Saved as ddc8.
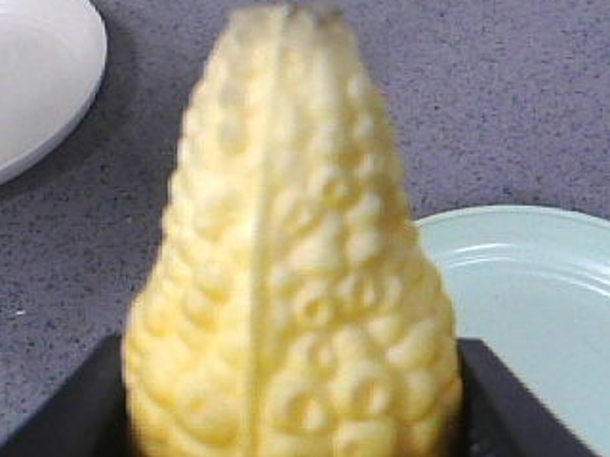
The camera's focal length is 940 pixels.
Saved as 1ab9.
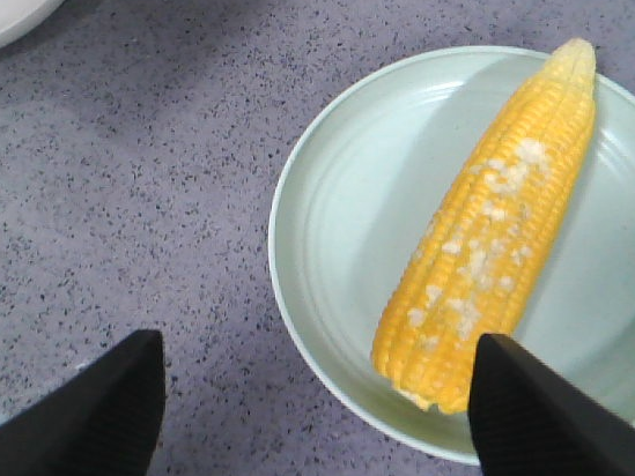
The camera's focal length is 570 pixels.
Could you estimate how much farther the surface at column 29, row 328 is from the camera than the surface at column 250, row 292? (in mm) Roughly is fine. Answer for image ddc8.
Approx. 386 mm.
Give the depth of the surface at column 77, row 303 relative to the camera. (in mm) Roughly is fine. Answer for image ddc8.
Approx. 479 mm.
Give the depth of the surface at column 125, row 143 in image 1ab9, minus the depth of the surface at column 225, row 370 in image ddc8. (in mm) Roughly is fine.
222 mm.
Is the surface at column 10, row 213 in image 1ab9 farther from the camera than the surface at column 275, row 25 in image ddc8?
Yes.
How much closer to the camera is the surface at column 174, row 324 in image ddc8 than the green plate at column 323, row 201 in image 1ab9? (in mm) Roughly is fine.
186 mm.
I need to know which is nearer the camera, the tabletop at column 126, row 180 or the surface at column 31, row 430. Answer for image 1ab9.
The surface at column 31, row 430.
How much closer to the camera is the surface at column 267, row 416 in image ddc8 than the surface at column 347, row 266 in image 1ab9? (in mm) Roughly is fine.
181 mm.
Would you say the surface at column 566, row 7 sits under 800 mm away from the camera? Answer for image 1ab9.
Yes.
